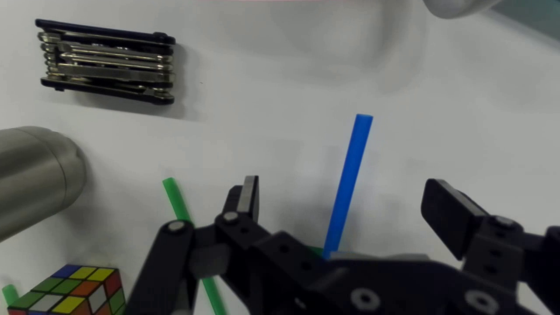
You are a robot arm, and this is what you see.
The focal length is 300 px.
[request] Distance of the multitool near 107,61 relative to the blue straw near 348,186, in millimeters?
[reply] 163 millimeters
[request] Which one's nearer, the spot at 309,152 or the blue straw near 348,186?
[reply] the blue straw near 348,186
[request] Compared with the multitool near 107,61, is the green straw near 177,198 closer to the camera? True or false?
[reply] false
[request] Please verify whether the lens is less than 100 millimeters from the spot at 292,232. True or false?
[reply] false
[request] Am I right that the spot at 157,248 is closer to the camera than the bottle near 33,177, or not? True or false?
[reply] true
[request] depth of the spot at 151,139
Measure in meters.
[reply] 0.228 meters
